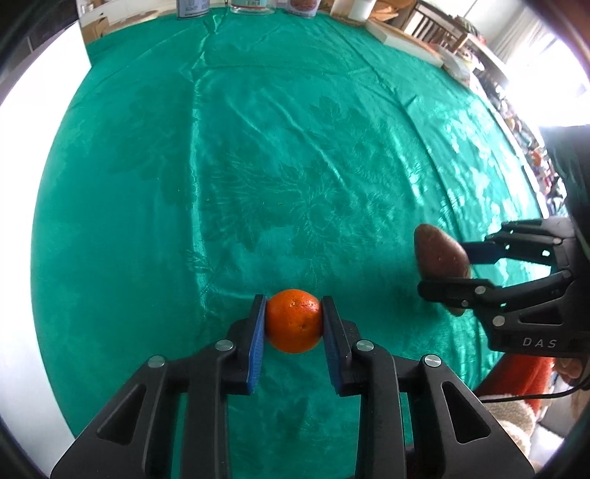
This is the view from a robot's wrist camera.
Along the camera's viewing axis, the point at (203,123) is 0.151 metres out.
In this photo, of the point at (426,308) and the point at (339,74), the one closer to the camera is the point at (426,308).
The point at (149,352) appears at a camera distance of 0.103 metres.
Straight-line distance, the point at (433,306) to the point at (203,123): 0.232 metres.
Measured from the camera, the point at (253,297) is 0.126 metres away.
